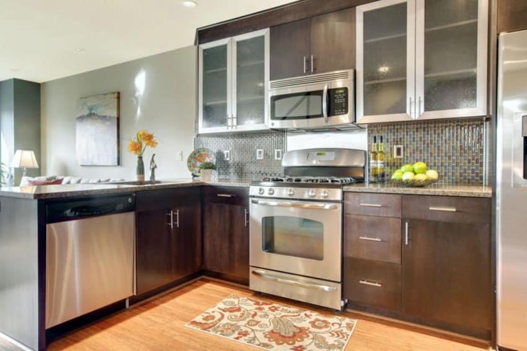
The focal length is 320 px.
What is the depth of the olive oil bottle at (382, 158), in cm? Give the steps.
Opposite edges: (382, 135), (381, 181)
Real size ~ 37.4 cm
Size in pixels = sqrt((382 - 381)**2 + (181 - 135)**2) = 46 px
Distance = focal length * real size / size in pixels = 320 * 37.4 / 46 = 260.2 cm
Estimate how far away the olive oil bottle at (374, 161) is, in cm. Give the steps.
Opposite edges: (373, 135), (373, 181)
Real size ~ 38.5 cm
Size in pixels = 181 - 135 = 46 px
Distance = focal length * real size / size in pixels = 320 * 38.5 / 46 = 267.8 cm
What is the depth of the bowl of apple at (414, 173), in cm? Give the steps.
Opposite edges: (391, 175), (438, 175)
Real size ~ 31.9 cm
Size in pixels = 438 - 391 = 47 px
Distance = focal length * real size / size in pixels = 320 * 31.9 / 47 = 217.2 cm
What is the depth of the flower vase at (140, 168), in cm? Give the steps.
Opposite edges: (140, 155), (140, 182)
Real size ~ 24.8 cm
Size in pixels = 182 - 155 = 27 px
Distance = focal length * real size / size in pixels = 320 * 24.8 / 27 = 293.9 cm
